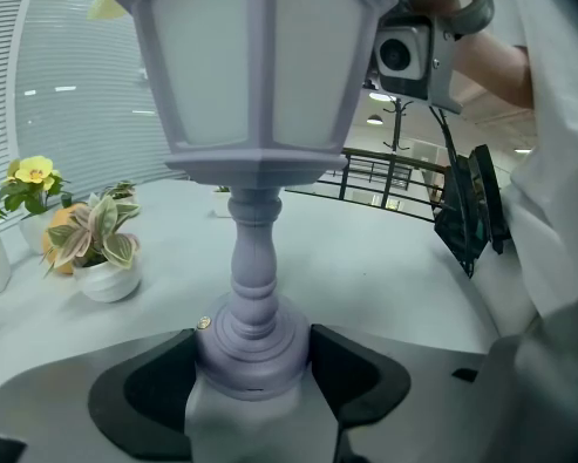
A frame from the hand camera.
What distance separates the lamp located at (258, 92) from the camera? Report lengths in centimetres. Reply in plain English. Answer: The lamp located at (258, 92) appears at a camera distance of 3.9 centimetres.
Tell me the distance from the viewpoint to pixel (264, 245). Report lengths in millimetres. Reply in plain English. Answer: The distance from the camera to pixel (264, 245) is 75 millimetres.
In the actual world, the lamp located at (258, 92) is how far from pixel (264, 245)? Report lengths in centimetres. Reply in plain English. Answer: Pixel (264, 245) lies at a distance from the lamp located at (258, 92) of about 5.6 centimetres.
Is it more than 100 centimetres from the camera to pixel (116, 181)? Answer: No.
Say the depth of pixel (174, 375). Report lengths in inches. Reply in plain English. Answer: Measured from the camera, pixel (174, 375) is 2.4 inches away.
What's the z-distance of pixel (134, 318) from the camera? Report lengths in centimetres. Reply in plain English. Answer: Looking through the camera, pixel (134, 318) is about 9.5 centimetres away.
